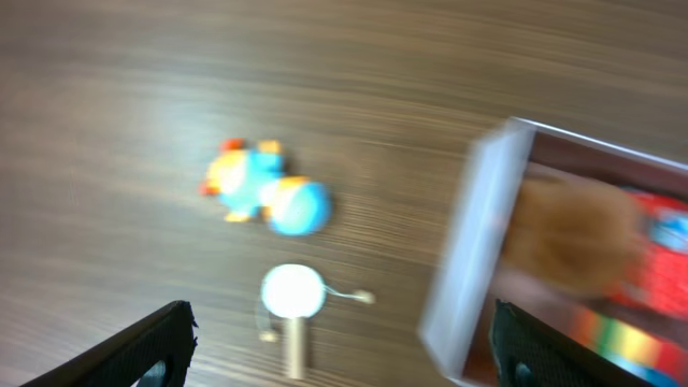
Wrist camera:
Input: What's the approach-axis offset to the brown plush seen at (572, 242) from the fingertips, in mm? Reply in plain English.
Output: In the pointing direction, the distance still to close between the jaws and the brown plush seen at (572, 242) is 141 millimeters.
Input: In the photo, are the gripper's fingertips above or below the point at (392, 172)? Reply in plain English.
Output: In the photo, the gripper's fingertips are below the point at (392, 172).
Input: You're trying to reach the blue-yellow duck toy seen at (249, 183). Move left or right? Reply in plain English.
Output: The blue-yellow duck toy seen at (249, 183) is positioned to the gripper's left.
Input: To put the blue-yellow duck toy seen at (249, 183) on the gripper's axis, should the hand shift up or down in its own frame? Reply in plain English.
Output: In gripper coordinates, the vertical direction toward the blue-yellow duck toy seen at (249, 183) is down.
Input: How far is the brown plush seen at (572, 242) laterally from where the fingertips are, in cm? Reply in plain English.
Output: The horizontal offset in the image from the tool tip to the brown plush seen at (572, 242) is 16.6 centimeters to the right.
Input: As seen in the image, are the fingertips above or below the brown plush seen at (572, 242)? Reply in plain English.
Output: The fingertips appear below the brown plush seen at (572, 242) in the image.
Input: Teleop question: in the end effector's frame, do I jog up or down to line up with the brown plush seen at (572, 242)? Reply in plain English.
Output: For pointing at the brown plush seen at (572, 242), the required vertical shift in the gripper's own frame is down.
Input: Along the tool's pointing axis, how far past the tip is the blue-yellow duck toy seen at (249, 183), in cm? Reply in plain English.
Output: Along where the gripper points, the separation between its tips and the blue-yellow duck toy seen at (249, 183) is 20.2 centimeters.
